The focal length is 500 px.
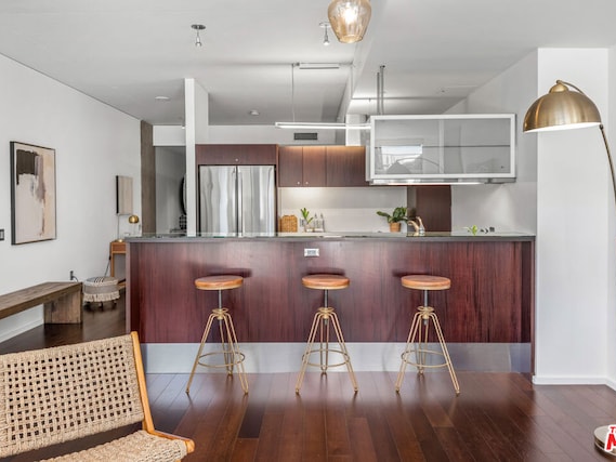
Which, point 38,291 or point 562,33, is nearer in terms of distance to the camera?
point 562,33

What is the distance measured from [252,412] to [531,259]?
7.80 feet

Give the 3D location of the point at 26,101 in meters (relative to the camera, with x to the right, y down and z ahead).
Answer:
(-2.89, -1.34, 5.16)

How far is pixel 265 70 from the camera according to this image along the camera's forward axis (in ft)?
17.4

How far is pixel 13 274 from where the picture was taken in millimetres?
4973

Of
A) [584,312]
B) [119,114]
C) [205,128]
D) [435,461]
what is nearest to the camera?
[435,461]

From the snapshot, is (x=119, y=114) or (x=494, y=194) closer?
(x=494, y=194)

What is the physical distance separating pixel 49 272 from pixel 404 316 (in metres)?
4.04

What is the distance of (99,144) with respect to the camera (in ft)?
22.4

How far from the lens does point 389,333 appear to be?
4059mm

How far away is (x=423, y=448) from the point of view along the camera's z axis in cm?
272

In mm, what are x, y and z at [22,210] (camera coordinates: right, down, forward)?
(-2872, -207, 5043)

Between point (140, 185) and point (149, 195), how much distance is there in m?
0.43

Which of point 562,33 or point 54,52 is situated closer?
point 562,33

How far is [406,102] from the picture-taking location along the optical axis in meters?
5.67

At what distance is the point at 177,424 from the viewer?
305 centimetres

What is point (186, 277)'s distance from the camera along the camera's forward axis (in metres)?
4.05

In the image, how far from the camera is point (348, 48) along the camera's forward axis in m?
4.59

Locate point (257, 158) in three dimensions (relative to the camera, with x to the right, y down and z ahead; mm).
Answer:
(-690, -984, 6793)

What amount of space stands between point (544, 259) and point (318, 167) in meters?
3.90

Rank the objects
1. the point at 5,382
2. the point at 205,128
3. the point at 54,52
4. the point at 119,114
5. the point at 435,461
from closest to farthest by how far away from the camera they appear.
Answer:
the point at 5,382 → the point at 435,461 → the point at 54,52 → the point at 205,128 → the point at 119,114

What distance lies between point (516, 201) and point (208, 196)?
12.4 ft

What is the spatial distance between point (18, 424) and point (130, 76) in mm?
4578
